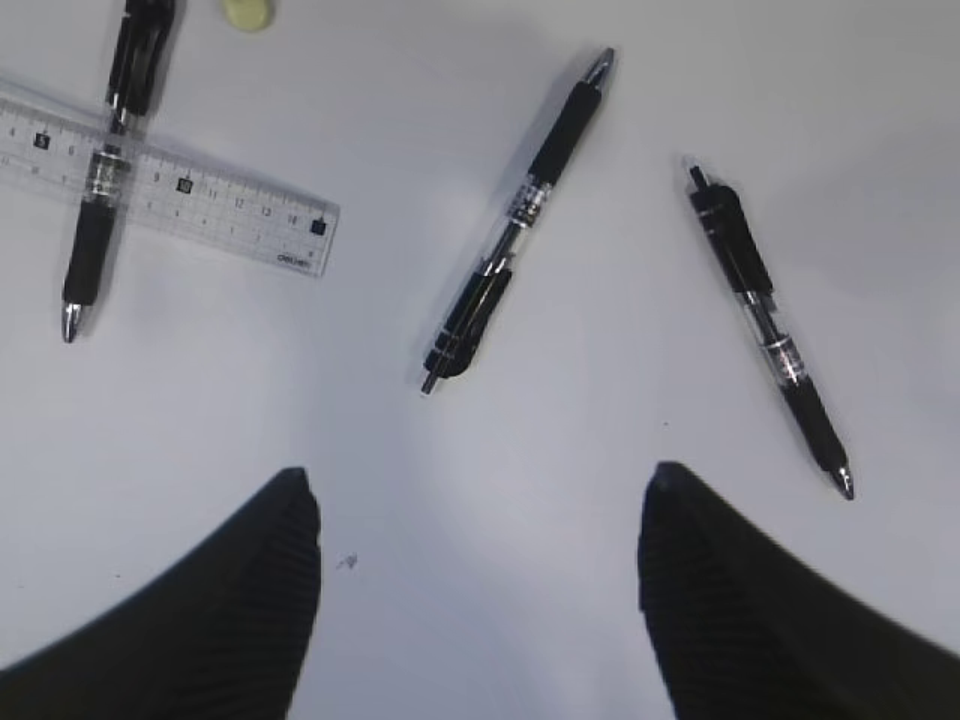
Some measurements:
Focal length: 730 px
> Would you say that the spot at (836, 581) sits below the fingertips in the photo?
Yes.
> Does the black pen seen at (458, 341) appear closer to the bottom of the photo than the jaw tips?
No.
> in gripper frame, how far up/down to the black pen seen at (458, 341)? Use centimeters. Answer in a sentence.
Move the gripper 4.8 centimetres down.
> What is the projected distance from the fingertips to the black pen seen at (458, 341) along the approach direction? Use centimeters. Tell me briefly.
About 15.7 centimetres, forward only.
